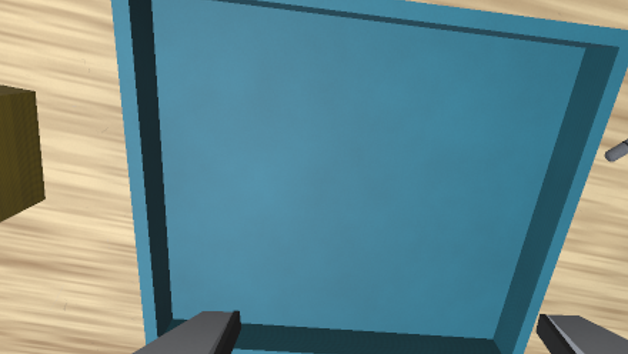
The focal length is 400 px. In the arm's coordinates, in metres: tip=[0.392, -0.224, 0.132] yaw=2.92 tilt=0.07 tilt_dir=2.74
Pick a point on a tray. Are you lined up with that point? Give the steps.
Tray: at (353, 164)
Going straight down, the gripper lands at: (354, 189)
Gap right in the image ~ -0.001 m
Gap up in the image ~ 0.013 m
Image right, in the arm's axes = (cos(yaw), sin(yaw)) = (cos(2.92), sin(2.92)) = (-0.976, 0.220)
Image up, in the arm's axes = (-sin(yaw), cos(yaw)) = (-0.220, -0.976)
Move = gap right * image right + gap up * image up = -0.001 * (-0.976, 0.220) + 0.013 * (-0.220, -0.976) = (-0.002, -0.013) m
New position = tip + move = (0.392, -0.224) + (-0.002, -0.013) = (0.390, -0.237) m
Length of the move = sqrt((-0.002)**2 + (-0.013)**2) = 0.013 m
Lined up (within 0.02 m)? 0.013 < 0.02, so yes
